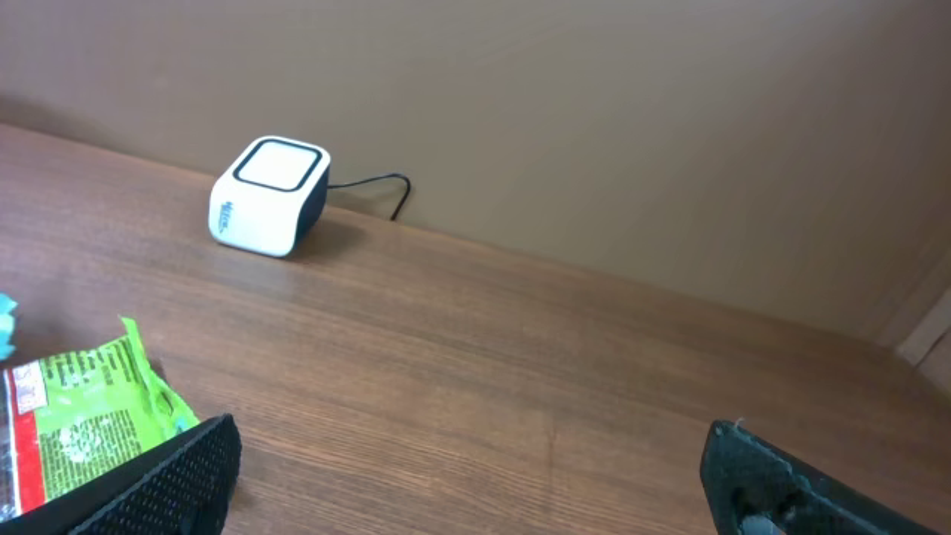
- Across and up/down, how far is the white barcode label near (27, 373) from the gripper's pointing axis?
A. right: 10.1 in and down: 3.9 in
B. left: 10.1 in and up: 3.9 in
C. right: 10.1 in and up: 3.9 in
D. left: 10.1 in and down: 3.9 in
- D
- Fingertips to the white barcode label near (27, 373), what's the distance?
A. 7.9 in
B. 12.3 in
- B
